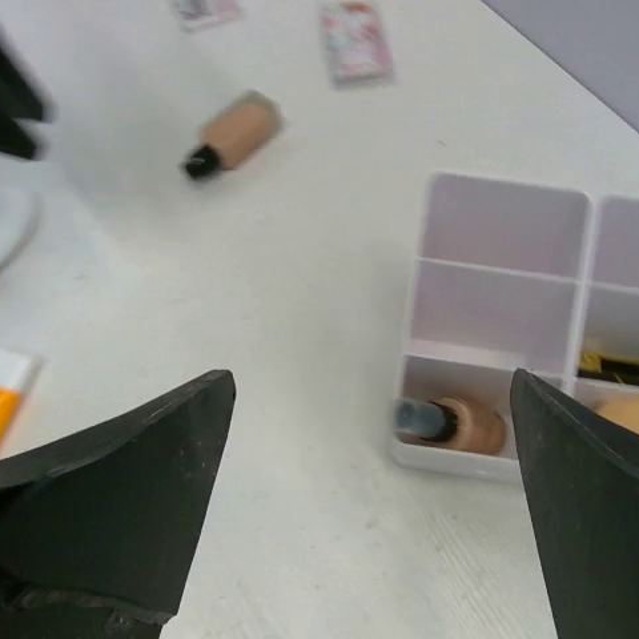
Is pulling the beige dark-capped bottle at (x=462, y=424) to the left in the photo a way to move it away from the beige tube?

No

If a plate must go to the right of both the beige dark-capped bottle at (x=462, y=424) and the beige tube in the image, which one must it go beside, the beige dark-capped bottle at (x=462, y=424) or the beige tube?

The beige dark-capped bottle

If you counted objects on each side of the photo's vertical midline, which side's count, left or right, would include the white box at (x=506, y=224)?

Right

A graduated filter darkens the photo progressively toward its top edge. Which of the beige dark-capped bottle at (x=462, y=424) or the beige tube gets darkened more?

The beige tube

